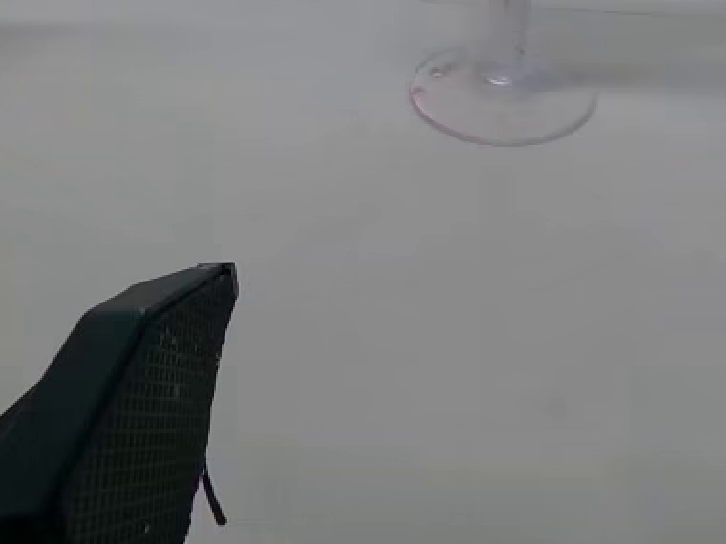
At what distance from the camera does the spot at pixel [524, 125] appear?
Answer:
About 25.7 cm.
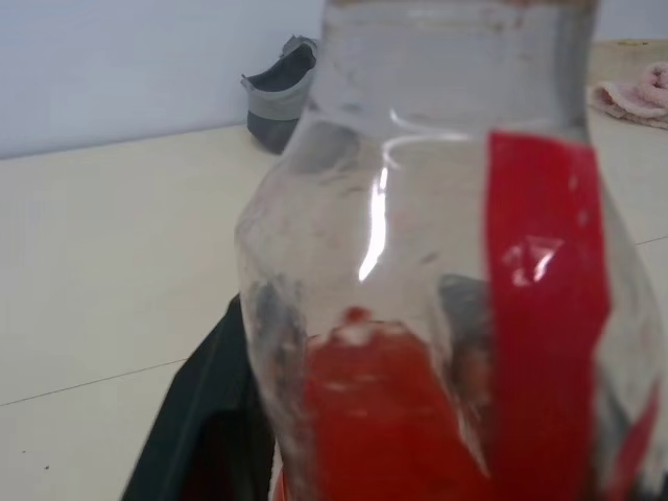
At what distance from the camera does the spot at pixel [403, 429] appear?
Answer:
About 7.5 cm.
